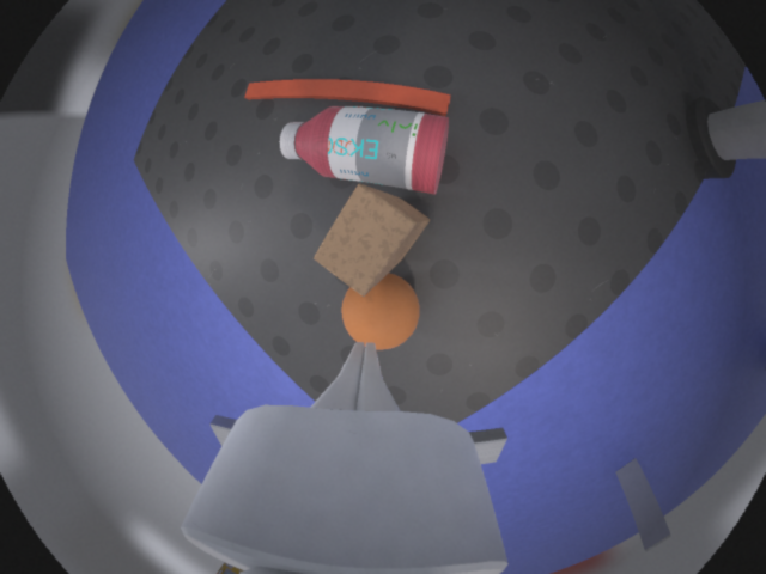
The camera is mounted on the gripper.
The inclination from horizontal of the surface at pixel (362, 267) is 0°.
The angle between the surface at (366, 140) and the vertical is 83°.
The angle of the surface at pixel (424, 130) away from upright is 73°.
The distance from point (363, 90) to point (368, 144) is 8.0 cm.
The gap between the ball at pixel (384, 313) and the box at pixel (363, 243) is 0.6 cm.
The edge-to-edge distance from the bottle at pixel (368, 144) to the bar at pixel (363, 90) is 1.7 cm.
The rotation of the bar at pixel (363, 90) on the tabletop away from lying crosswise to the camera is 15°.
